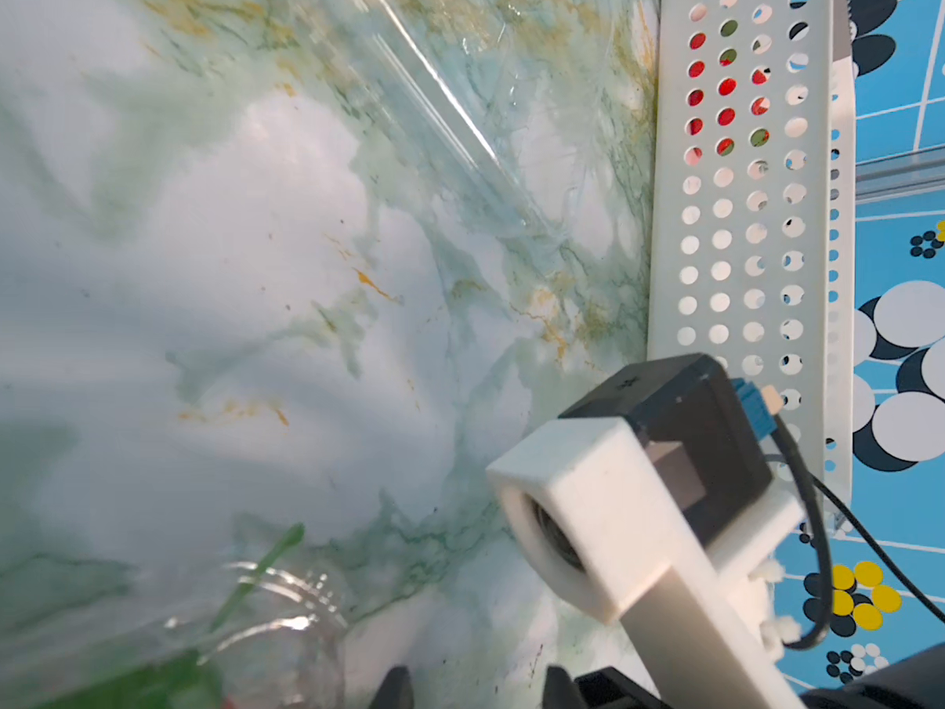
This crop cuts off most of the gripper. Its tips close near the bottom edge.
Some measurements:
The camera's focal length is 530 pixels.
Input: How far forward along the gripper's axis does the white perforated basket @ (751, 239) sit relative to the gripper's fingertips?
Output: roughly 193 millimeters
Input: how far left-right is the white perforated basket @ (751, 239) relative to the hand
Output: right: 136 millimeters
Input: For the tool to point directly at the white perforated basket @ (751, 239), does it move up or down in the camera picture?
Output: up
